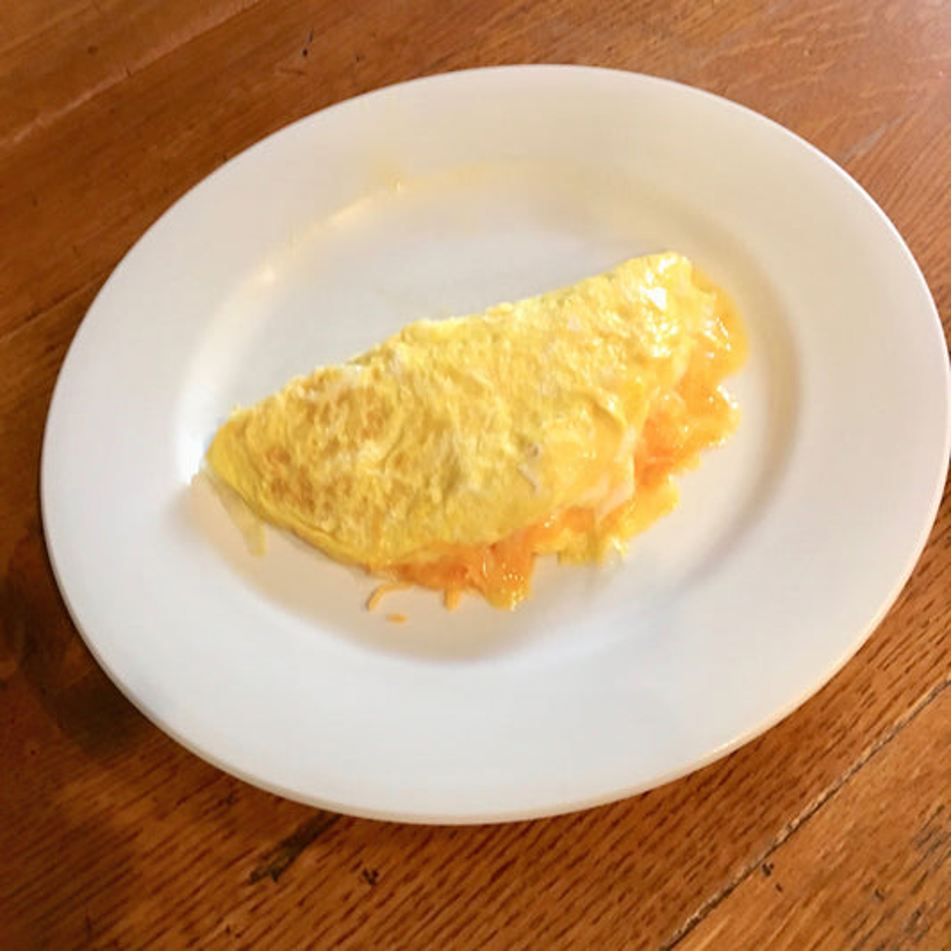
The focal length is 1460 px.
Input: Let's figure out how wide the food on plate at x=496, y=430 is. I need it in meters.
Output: 0.083 meters
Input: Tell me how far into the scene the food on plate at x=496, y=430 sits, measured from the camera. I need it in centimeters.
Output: 42.2 centimeters
